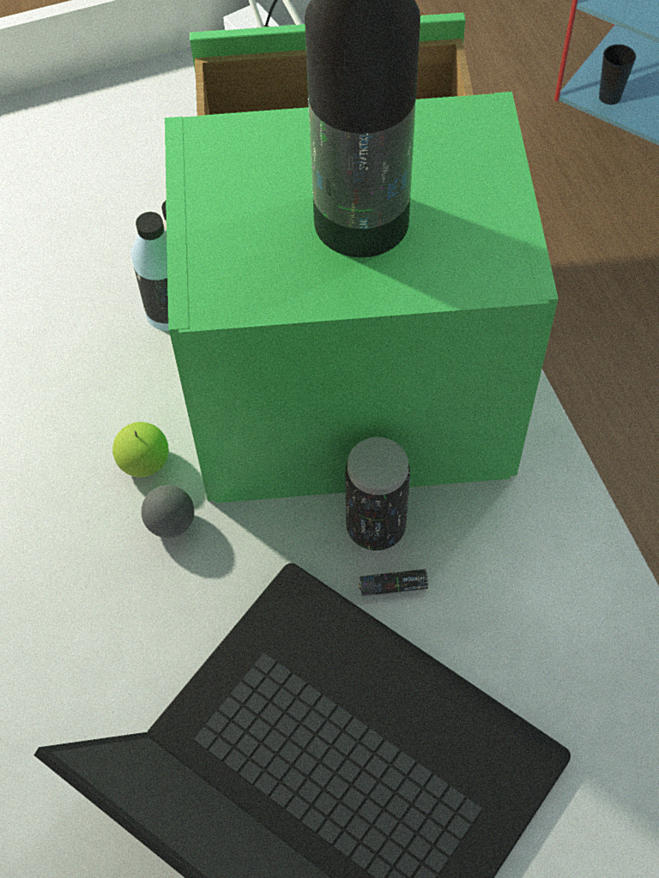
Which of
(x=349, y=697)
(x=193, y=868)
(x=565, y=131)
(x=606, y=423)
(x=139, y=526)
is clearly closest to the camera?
(x=193, y=868)

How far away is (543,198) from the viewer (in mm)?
2433

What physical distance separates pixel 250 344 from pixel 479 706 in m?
0.428

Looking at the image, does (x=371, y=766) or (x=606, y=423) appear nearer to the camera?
(x=371, y=766)

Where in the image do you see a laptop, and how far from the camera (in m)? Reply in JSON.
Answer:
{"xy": [321, 755], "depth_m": 1.184}

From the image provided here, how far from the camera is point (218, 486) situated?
1.310 meters

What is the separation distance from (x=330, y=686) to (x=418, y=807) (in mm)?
146

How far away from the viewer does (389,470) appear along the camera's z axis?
1.198 m

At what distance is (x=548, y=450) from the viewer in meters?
1.367

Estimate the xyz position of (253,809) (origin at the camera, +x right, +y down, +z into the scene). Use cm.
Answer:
(-7.2, 35.3, 116.0)

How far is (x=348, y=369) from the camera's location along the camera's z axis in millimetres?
1136

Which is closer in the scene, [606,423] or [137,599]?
[137,599]

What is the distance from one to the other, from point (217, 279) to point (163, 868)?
1.810 ft

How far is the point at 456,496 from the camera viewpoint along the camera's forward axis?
1.340 m

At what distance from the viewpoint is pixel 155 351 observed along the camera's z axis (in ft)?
4.747

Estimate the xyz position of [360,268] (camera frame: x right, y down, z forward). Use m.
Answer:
(0.028, -0.153, 1.097)

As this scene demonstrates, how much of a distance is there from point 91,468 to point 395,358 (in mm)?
419

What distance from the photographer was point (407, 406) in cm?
120.2

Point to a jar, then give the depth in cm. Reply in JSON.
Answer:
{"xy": [377, 493], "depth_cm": 119.6}
